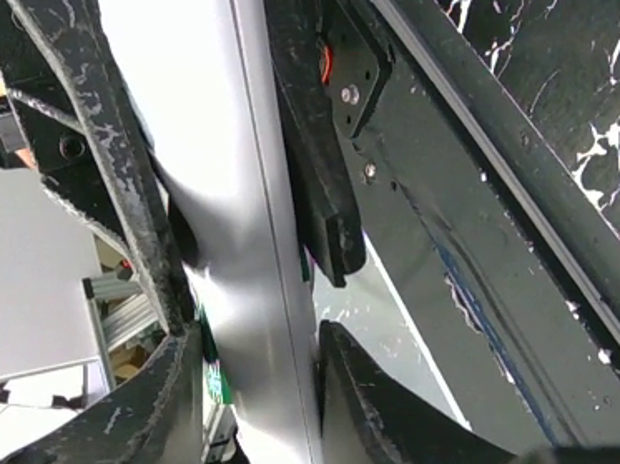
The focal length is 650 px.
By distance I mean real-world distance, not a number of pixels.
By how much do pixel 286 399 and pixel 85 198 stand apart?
61mm

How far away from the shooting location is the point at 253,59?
3.27 inches

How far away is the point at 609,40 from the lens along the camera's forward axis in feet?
0.946

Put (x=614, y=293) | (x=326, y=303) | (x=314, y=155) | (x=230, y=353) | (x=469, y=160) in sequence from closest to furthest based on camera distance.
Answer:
(x=314, y=155) < (x=230, y=353) < (x=614, y=293) < (x=469, y=160) < (x=326, y=303)

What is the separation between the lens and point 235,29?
0.263 feet

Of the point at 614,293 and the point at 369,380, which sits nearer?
the point at 369,380

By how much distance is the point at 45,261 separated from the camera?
2.347 m

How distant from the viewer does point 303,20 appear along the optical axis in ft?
0.348

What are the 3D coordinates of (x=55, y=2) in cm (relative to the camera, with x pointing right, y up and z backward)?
(-4.1, 3.7, -10.3)

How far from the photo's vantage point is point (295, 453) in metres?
0.137

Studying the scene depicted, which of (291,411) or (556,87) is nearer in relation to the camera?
(291,411)

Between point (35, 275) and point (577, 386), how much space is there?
2286 millimetres

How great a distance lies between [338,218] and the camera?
0.314 feet

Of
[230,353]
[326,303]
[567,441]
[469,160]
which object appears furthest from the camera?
[326,303]

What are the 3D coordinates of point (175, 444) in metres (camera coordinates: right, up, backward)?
(-0.018, -0.028, -0.084)

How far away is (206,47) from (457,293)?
336mm

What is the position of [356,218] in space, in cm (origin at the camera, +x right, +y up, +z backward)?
(0.7, 0.2, -9.8)

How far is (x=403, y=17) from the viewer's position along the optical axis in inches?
16.48

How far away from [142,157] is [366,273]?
404 millimetres

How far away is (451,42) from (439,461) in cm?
34.3

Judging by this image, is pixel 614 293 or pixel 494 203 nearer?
pixel 614 293

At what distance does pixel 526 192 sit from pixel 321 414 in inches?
9.88

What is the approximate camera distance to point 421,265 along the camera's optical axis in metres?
0.428
